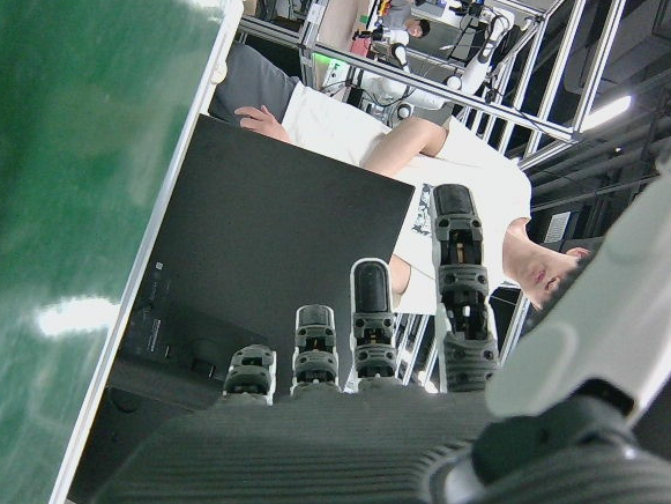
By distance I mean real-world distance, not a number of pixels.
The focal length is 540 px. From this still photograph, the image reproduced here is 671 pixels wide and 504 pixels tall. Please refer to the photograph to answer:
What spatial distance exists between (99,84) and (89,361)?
110mm

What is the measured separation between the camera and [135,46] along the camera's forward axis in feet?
0.502

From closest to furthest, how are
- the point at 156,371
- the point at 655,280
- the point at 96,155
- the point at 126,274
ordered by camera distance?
1. the point at 655,280
2. the point at 96,155
3. the point at 126,274
4. the point at 156,371

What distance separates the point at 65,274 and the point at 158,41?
7.7cm

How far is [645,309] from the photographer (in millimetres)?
68

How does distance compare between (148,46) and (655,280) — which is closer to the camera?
(655,280)

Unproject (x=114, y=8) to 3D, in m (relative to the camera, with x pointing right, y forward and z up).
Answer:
(-0.056, 0.135, 0.061)

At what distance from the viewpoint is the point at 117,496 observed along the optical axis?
0.074m

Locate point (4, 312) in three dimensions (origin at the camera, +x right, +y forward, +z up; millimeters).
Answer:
(-83, 134, -15)

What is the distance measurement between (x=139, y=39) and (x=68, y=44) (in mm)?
35

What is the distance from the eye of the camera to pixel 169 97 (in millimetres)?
191

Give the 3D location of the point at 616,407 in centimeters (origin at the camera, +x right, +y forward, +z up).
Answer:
(3.6, 6.9, -2.0)

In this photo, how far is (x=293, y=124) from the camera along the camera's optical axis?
4.049 ft

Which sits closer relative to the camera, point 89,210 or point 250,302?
point 89,210

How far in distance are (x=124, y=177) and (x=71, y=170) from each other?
0.035m

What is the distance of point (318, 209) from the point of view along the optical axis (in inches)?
22.27

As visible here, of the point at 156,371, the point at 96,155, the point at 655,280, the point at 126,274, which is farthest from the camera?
the point at 156,371

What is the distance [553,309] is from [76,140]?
0.123 m

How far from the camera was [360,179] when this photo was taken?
1.827ft

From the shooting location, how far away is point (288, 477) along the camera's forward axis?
2.90 inches

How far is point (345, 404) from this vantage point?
94 mm

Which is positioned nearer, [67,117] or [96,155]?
[67,117]

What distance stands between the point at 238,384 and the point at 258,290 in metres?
0.397
